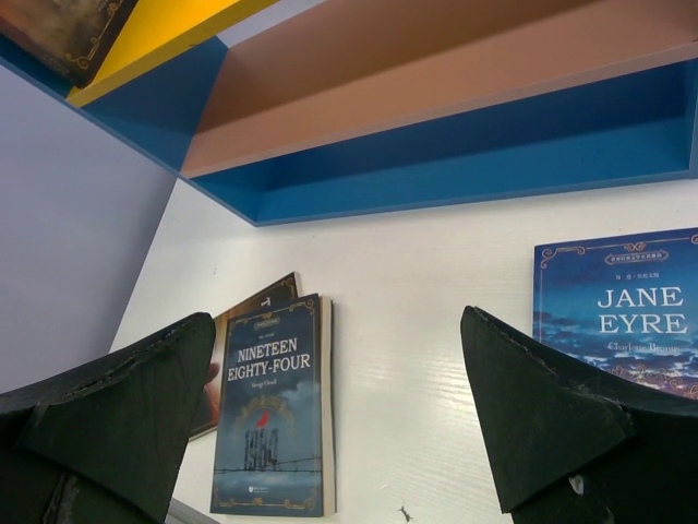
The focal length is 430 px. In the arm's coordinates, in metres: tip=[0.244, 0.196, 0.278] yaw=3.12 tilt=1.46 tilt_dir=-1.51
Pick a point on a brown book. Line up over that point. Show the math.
Brown book: pixel (71, 35)
Spot straight below the gripper: (528, 433)
Error right in the image ≈ -0.234 m
Error up in the image ≈ 0.301 m
Image right, in the arm's axes = (cos(yaw), sin(yaw)) = (cos(3.12), sin(3.12)) = (-1.000, 0.022)
Image up, in the arm's axes = (-sin(yaw), cos(yaw)) = (-0.022, -1.000)
Move = error right × image right + error up × image up = -0.234 × (-1.000, 0.022) + 0.301 × (-0.022, -1.000) = (0.227, -0.306) m
Goal = tip + move = (0.244, 0.196) + (0.227, -0.306) = (0.471, -0.110) m
Distance to move = √(0.227² + (-0.306)²) = 0.381 m
Lined up to begin with (within 0.02 m)? 0.381 ≥ 0.02, so no
